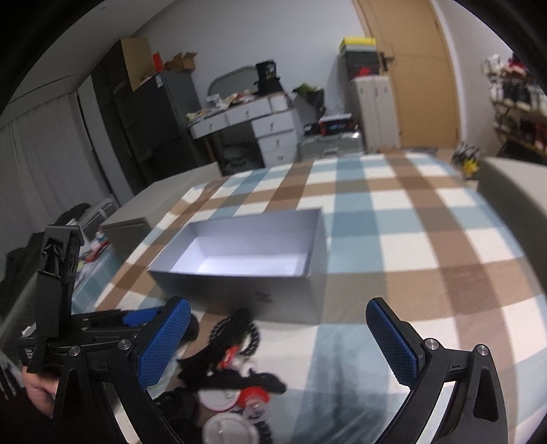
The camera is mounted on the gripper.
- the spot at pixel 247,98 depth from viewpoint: 149.8 centimetres
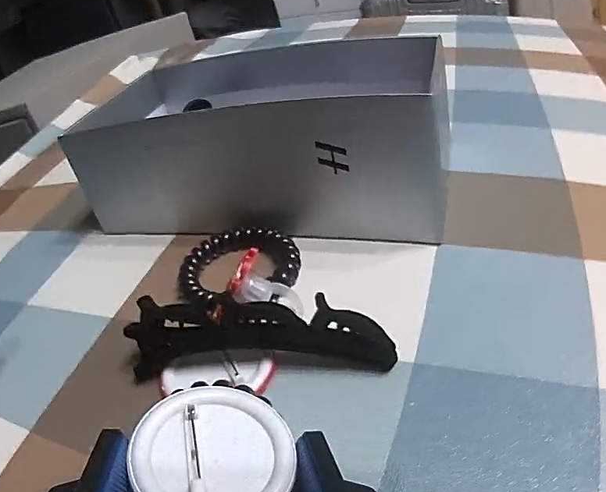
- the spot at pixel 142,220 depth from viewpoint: 23.9 centimetres
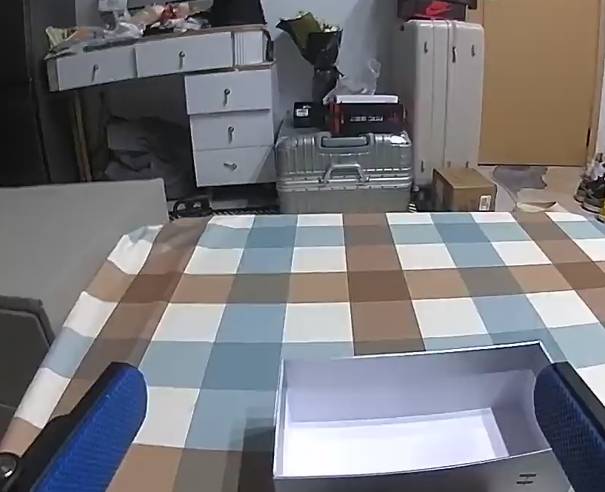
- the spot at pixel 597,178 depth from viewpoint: 186.5 centimetres
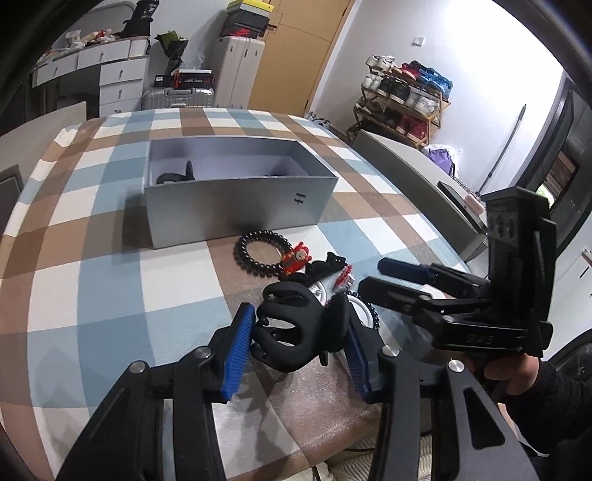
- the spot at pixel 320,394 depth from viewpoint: 13.7 centimetres
